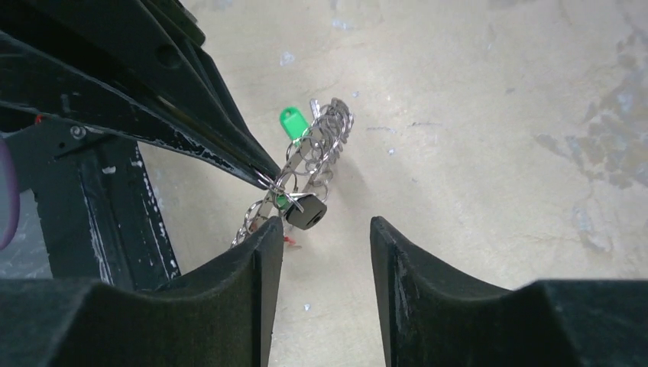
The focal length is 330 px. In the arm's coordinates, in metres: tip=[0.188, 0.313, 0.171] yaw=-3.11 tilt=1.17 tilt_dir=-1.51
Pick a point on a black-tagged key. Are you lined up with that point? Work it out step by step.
Black-tagged key: at (302, 219)
Where the gripper would land if it went straight down: (341, 252)
Gap right in the picture ≈ -0.018 m
Gap up in the picture ≈ 0.010 m
Picture right, in the arm's axes = (cos(yaw), sin(yaw)) = (cos(-3.11), sin(-3.11)) = (-1.000, -0.032)
Picture up, in the arm's axes = (-sin(yaw), cos(yaw)) = (0.032, -1.000)
Move = gap right · picture right + gap up · picture up = -0.018 · (-1.000, -0.032) + 0.010 · (0.032, -1.000) = (0.018, -0.009) m
New position = tip + move = (0.188, 0.313) + (0.018, -0.009) = (0.206, 0.304) m
Length of the move = √(0.018² + (-0.009)²) = 0.02012 m
Lined up (within 0.02 m)? 0.02012 ≥ 0.02, so no
